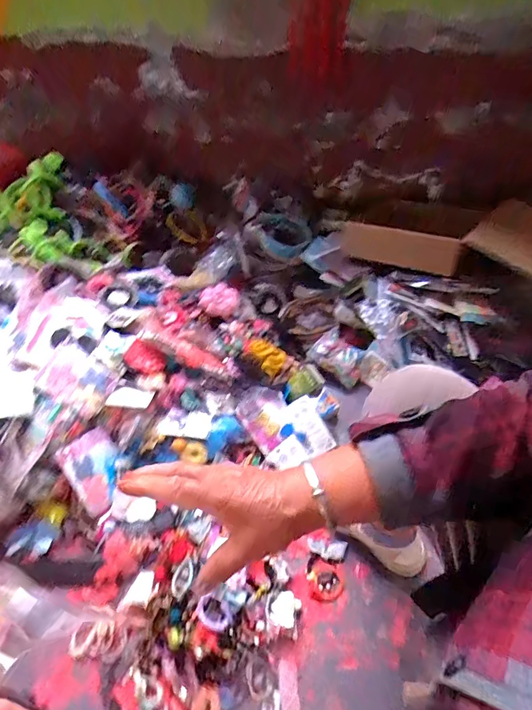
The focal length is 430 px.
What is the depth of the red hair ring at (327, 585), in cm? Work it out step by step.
Edges: (325, 564), (325, 602)
True size ≈ 6.7 cm
Size in the image = 602 - 564 = 38 px
Distance = focal length × true size / size in the image = 430 × 6.7 / 38 = 75.8 cm
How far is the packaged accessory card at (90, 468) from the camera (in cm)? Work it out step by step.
Edges: (65, 446), (106, 512)
True size ≈ 15.2 cm
Size in the image = √((106 - 65)² + (512 - 446)²) = 78 px
Distance = focal length × true size / size in the image = 430 × 15.2 / 78 = 83.8 cm
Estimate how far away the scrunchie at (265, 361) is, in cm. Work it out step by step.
Edges: (246, 343), (283, 369)
True size ≈ 10.5 cm
Size in the image = √((283 - 246)² + (369 - 343)²) = 45 px
Distance = focal length × true size / size in the image = 430 × 10.5 / 45 = 100.3 cm
